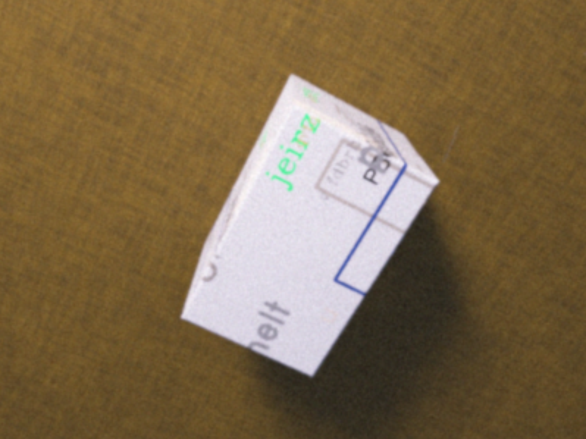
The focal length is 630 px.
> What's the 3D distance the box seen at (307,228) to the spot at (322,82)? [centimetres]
8.0 cm
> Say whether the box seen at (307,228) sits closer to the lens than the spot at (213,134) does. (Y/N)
Y
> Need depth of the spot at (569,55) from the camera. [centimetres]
25.9 cm
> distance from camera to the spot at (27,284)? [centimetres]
29.2 cm
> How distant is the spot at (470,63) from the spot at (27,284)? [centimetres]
22.1 cm
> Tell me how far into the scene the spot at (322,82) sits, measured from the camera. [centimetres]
26.2 cm
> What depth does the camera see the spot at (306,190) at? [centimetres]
20.3 cm
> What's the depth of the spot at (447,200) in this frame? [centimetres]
27.9 cm
